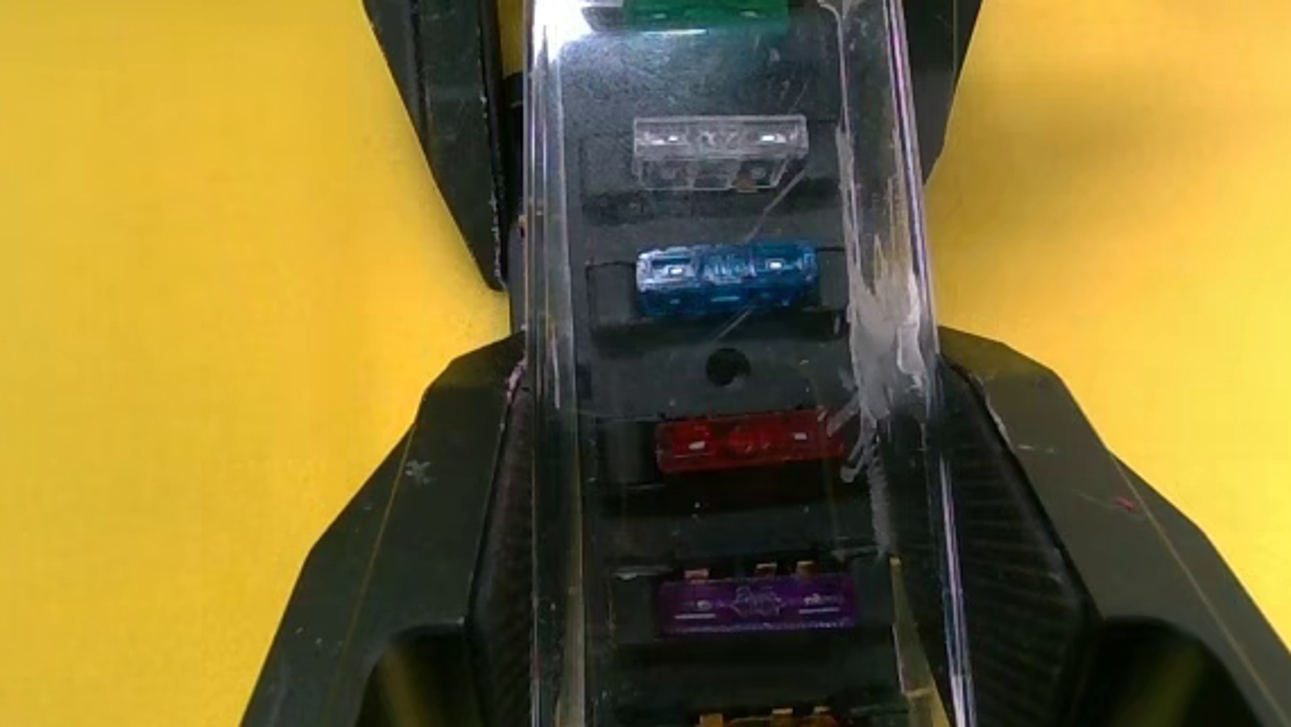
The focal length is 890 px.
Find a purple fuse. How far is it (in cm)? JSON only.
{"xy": [805, 601], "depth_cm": 8.2}
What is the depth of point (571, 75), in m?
0.095
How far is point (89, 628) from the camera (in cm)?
11.2
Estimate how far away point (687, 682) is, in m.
0.081
